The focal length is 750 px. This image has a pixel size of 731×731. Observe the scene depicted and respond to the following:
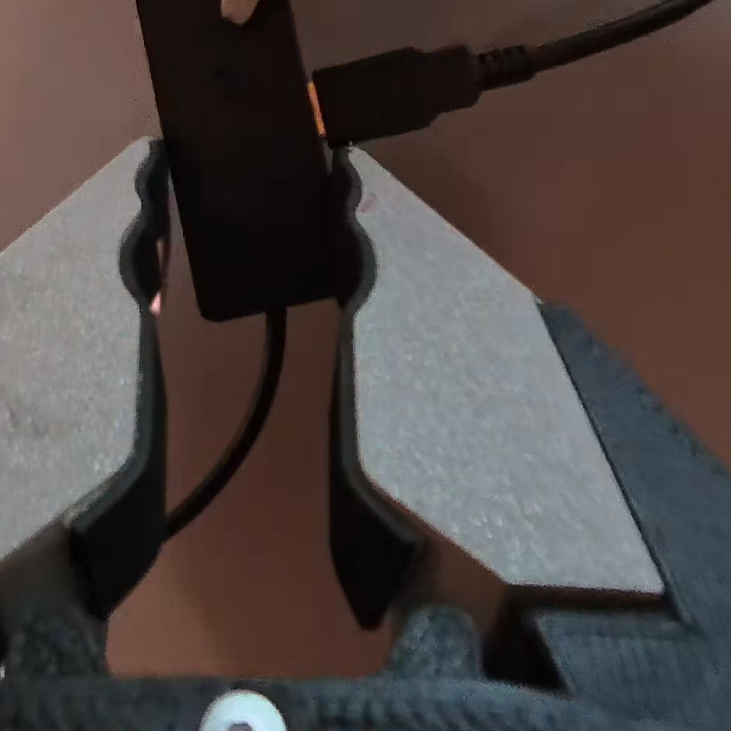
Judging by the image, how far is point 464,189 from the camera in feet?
0.755

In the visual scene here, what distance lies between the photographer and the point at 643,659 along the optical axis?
68mm

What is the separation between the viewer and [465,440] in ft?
0.267

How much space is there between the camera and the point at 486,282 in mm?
100

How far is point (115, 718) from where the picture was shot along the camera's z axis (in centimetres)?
5.5
